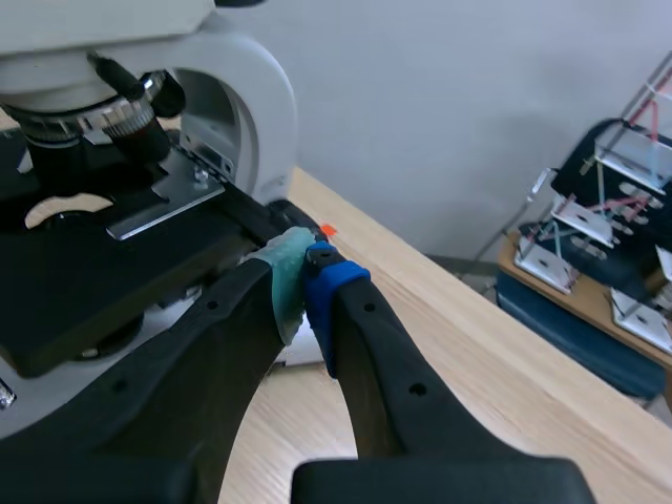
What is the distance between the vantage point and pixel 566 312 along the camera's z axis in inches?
41.57

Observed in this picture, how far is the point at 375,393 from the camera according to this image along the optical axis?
70 millimetres

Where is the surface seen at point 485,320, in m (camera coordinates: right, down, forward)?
(0.175, 0.087, 0.503)

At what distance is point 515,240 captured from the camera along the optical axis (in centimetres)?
118.5

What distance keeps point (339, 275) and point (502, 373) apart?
411 mm

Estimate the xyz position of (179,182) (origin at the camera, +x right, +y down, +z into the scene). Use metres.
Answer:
(-0.094, -0.039, 0.235)

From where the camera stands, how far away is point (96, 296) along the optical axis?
17.2 centimetres

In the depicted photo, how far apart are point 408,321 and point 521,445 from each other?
0.16 m

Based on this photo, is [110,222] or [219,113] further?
[219,113]

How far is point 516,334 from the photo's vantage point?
19.75 inches

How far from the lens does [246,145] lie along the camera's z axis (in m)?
0.25

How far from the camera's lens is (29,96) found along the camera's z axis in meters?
0.14

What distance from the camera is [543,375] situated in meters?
0.47

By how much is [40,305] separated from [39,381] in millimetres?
130

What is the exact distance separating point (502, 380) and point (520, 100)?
968 mm

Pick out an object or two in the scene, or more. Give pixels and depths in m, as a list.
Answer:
- revolving nosepiece (63, 114): 0.154 m
- lenses (134, 114): 0.170 m

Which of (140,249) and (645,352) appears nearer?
(140,249)

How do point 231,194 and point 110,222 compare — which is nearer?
point 110,222
